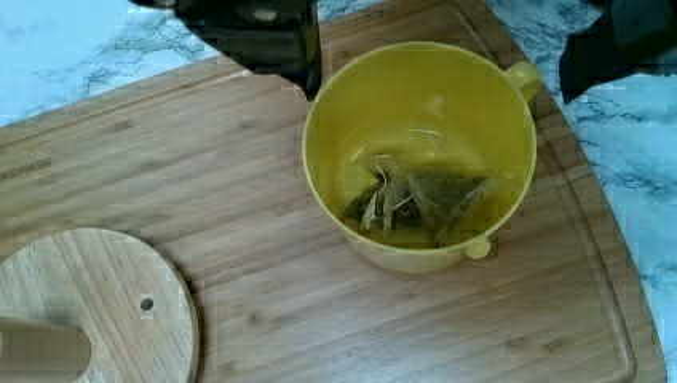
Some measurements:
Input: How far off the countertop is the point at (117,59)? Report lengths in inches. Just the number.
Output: 0
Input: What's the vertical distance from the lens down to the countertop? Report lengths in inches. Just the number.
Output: 12
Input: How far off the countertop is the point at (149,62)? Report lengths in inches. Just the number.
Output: 0
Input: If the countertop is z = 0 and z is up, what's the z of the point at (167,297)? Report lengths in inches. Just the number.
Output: 2
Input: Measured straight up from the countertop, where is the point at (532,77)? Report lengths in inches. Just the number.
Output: 3
